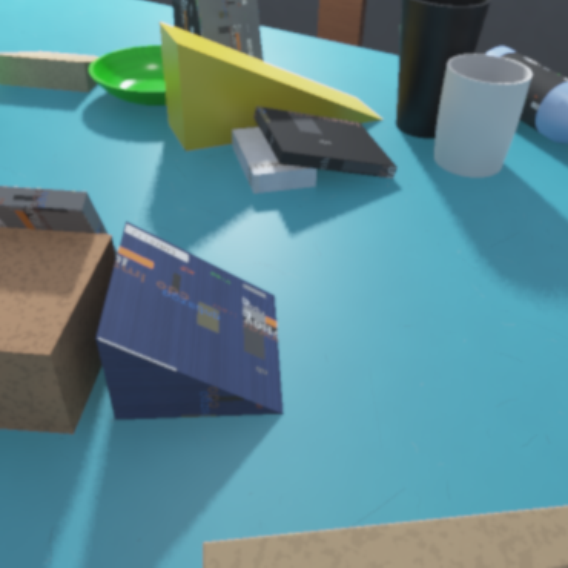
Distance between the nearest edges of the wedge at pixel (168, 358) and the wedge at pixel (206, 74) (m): 0.180
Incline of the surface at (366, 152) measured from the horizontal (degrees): 14
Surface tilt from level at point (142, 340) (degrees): 34
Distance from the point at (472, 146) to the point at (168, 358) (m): 0.302
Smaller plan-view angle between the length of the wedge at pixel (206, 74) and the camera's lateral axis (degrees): 23
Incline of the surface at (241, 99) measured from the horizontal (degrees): 90
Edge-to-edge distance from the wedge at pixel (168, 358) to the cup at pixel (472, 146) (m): 0.206
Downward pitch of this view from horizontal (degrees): 39
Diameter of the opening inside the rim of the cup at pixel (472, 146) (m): 0.058
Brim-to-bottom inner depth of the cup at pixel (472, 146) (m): 0.074
